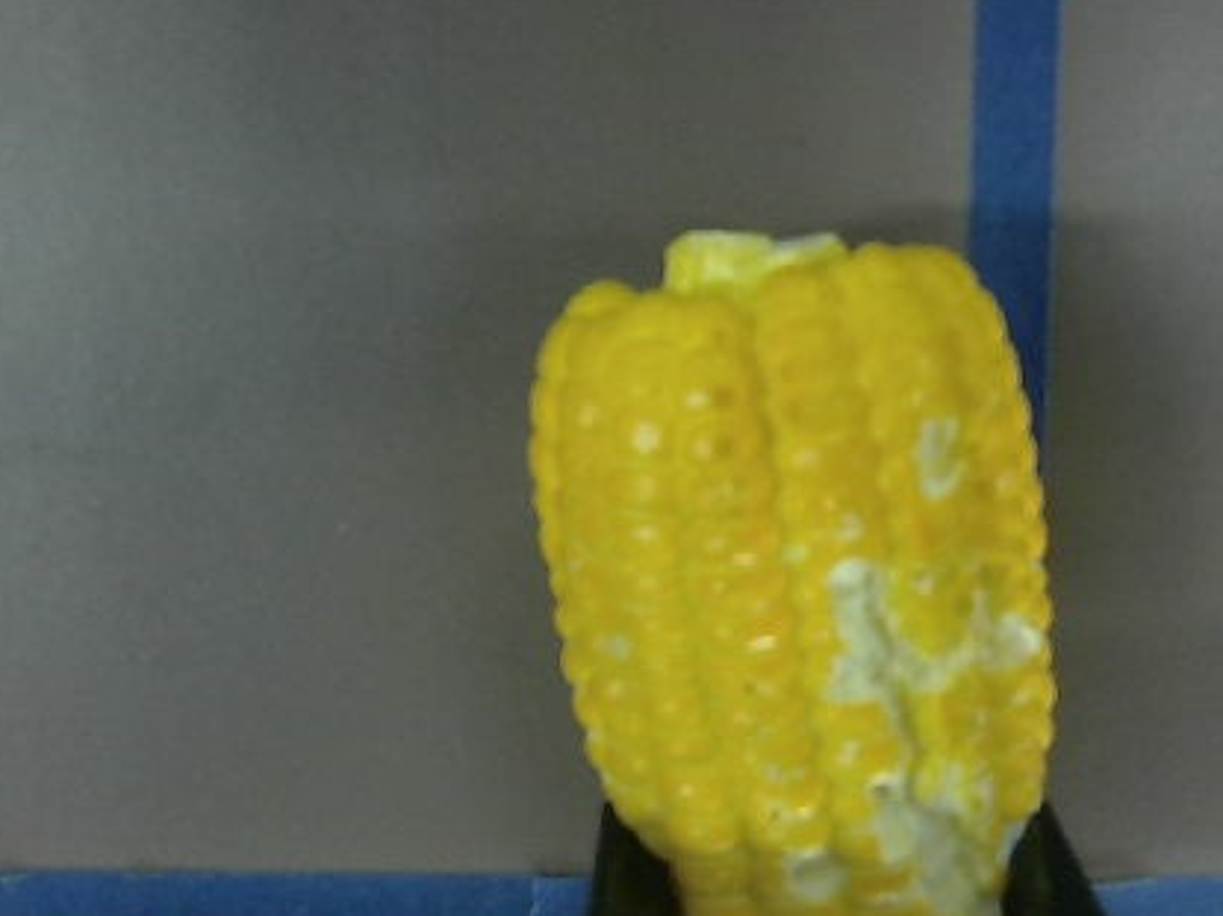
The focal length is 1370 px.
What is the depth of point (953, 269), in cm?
13.9
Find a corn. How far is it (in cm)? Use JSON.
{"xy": [785, 463], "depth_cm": 12.8}
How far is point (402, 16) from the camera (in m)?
0.163
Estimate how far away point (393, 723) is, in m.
0.173
